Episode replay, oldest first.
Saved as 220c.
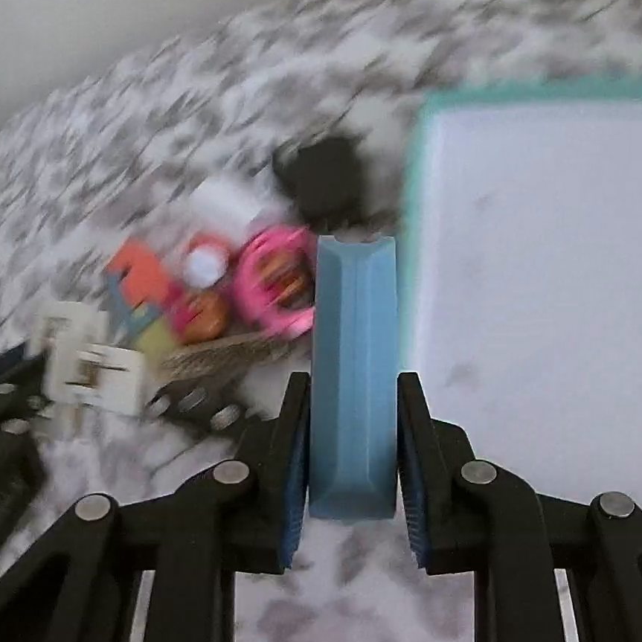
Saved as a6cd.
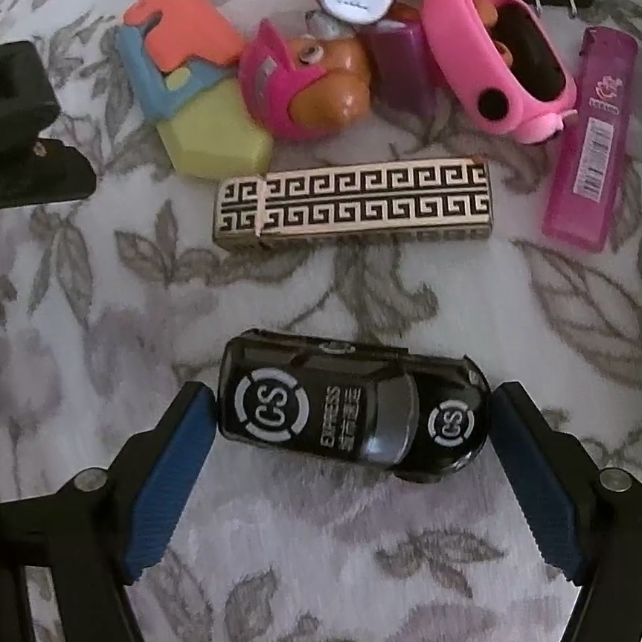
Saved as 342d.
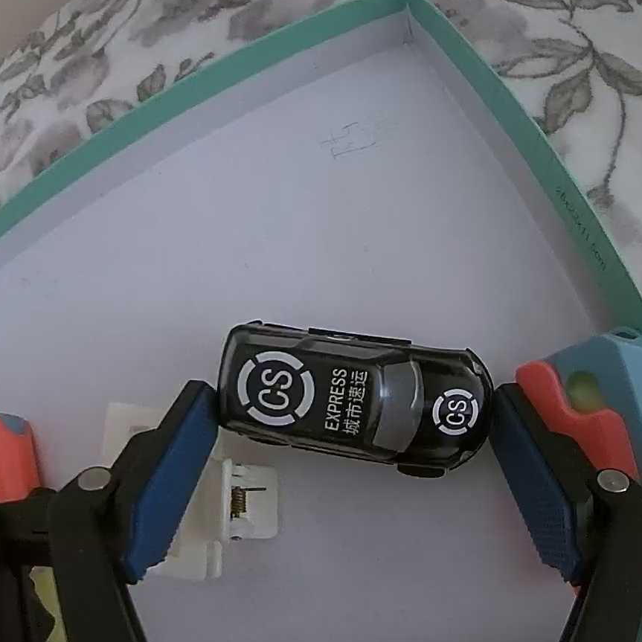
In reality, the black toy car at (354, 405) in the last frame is 3 cm wide.
